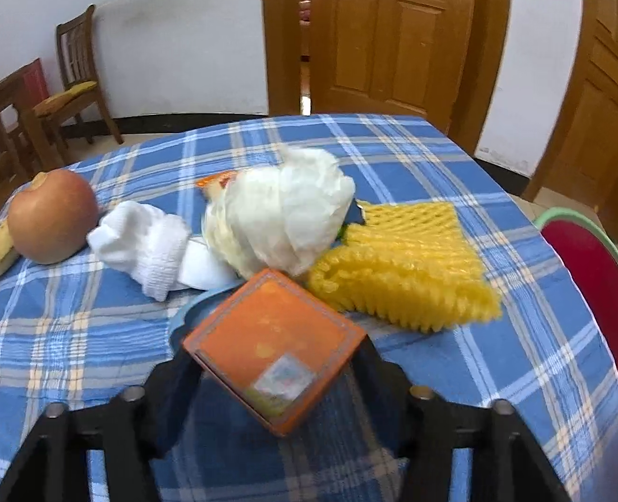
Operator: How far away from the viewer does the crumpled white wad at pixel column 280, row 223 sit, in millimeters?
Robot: 90 mm
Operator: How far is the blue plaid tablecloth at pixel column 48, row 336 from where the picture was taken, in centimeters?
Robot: 12.1 cm
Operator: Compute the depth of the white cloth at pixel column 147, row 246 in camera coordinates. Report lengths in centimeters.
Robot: 12.8 cm
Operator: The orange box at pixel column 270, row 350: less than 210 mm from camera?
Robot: yes
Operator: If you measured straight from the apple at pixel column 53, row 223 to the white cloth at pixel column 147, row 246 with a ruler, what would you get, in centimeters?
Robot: 8.5 cm
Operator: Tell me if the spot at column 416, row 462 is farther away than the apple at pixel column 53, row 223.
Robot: no
